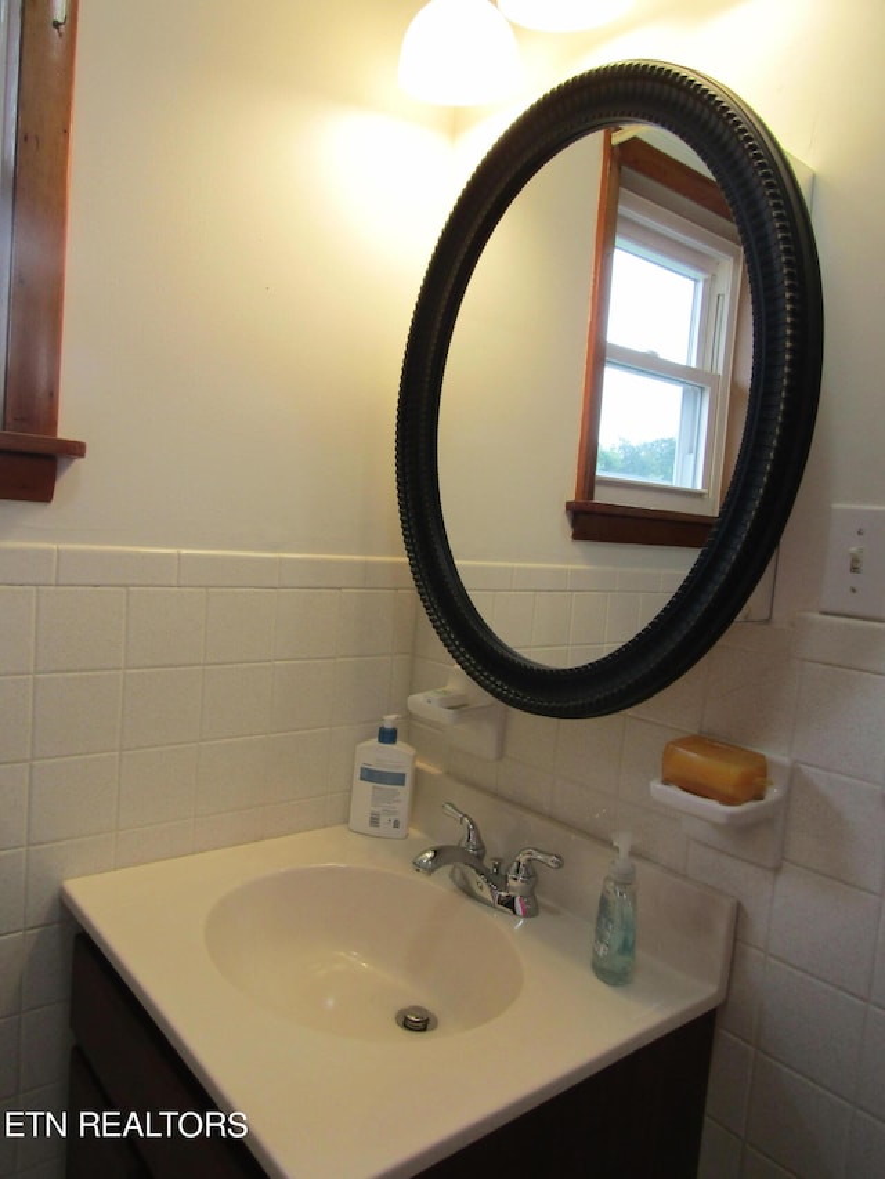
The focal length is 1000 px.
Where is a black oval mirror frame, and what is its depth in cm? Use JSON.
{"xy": [768, 398], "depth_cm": 101.8}
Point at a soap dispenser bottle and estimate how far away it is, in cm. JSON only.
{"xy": [617, 919], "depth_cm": 112.6}
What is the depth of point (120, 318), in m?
1.240
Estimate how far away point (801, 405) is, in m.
1.009
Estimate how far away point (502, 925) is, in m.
1.241
